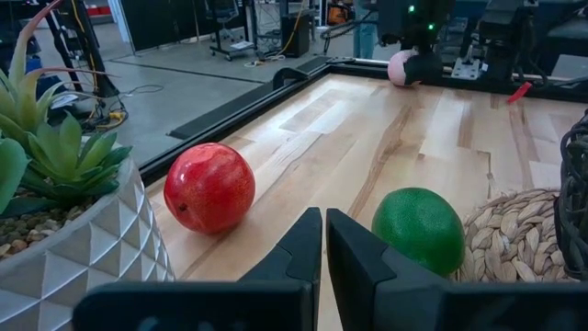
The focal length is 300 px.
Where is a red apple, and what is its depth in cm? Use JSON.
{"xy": [209, 191], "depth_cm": 24.9}
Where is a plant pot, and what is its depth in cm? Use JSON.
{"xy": [107, 248], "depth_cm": 15.5}
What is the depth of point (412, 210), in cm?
21.4
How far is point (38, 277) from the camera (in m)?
0.129
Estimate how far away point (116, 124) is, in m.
2.767
